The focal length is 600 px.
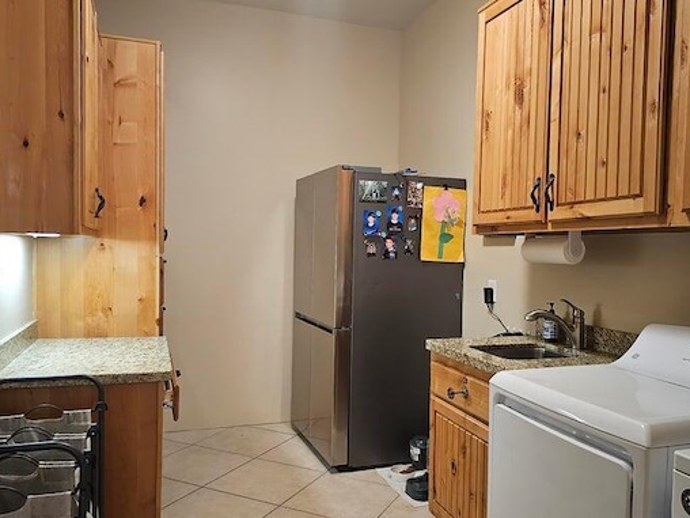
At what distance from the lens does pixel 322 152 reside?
4341 mm

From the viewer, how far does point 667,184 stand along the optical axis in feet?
5.52

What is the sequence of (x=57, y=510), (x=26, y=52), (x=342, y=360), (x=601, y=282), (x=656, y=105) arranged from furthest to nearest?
(x=342, y=360) → (x=601, y=282) → (x=26, y=52) → (x=656, y=105) → (x=57, y=510)

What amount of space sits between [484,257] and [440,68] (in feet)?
4.40

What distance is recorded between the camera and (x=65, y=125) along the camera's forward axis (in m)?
2.08

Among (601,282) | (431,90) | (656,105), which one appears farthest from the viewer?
(431,90)

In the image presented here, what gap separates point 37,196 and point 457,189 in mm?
2251

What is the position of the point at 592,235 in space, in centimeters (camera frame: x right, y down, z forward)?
(102, -9, 244)

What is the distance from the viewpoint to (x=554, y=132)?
2.16 metres

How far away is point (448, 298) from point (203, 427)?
193 centimetres

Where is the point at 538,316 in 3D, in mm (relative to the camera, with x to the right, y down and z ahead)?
(820, 242, 2507)

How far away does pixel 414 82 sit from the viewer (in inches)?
167

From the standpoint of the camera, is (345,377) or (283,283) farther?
(283,283)

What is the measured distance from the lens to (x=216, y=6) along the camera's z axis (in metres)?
4.05

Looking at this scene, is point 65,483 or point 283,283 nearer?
point 65,483

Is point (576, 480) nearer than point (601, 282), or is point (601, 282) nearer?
point (576, 480)

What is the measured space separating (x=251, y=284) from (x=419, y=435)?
155 cm

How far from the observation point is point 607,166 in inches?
74.4

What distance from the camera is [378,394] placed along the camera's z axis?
3379 mm

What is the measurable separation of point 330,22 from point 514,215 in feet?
8.44

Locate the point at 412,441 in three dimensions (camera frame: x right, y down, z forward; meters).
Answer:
(0.38, 1.04, 3.37)

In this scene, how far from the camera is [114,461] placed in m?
2.23

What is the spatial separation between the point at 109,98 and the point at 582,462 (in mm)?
2573
